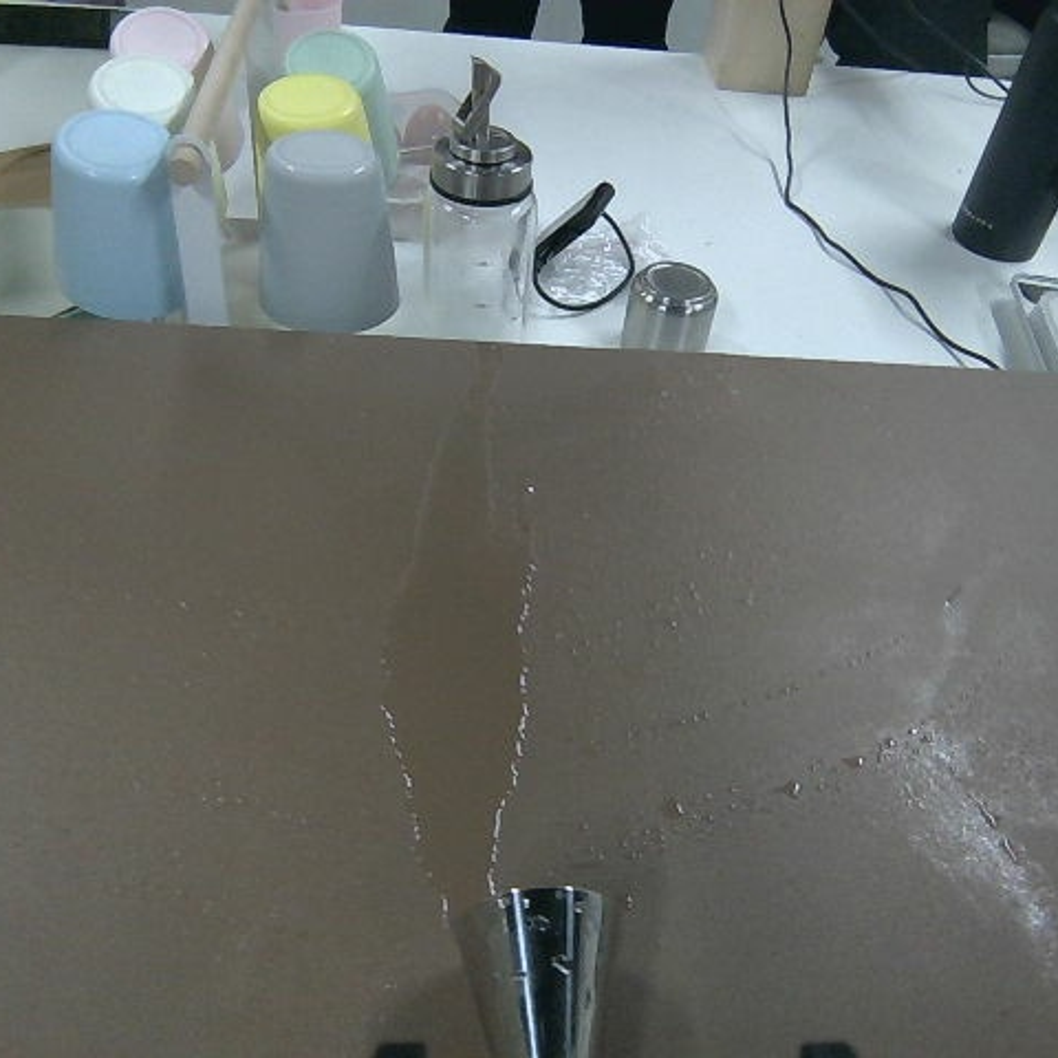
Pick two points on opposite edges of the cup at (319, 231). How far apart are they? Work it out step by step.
Real size ~ 6.3 cm
Opposite edges: (261, 231), (389, 231)
Size in the image = 389 - 261 = 128 px
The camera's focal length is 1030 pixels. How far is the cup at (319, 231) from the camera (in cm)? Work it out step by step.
Depth = focal length * real size / size in the image = 1030 * 6.3 / 128 = 50.7 cm
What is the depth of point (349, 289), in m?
0.521
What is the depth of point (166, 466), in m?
0.423
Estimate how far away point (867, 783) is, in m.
0.352
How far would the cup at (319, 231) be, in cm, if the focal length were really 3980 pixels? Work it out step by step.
Depth = focal length * real size / size in the image = 3980 * 6.3 / 128 = 195.9 cm
